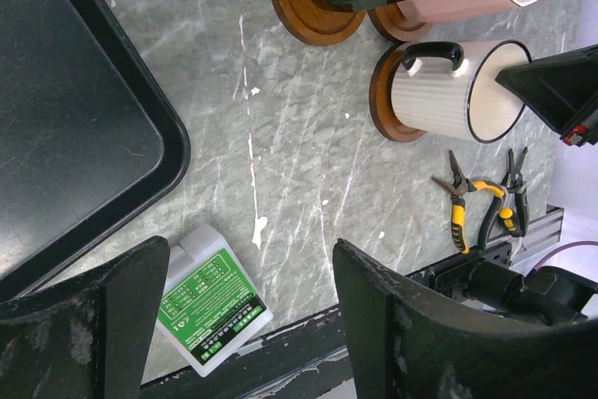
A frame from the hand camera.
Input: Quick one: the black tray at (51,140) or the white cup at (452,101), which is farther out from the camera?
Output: the white cup
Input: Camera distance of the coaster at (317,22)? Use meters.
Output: 0.326 meters
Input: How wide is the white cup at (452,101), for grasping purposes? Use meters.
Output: 0.111 meters
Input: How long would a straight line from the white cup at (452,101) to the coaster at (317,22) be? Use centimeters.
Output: 14.0 centimeters
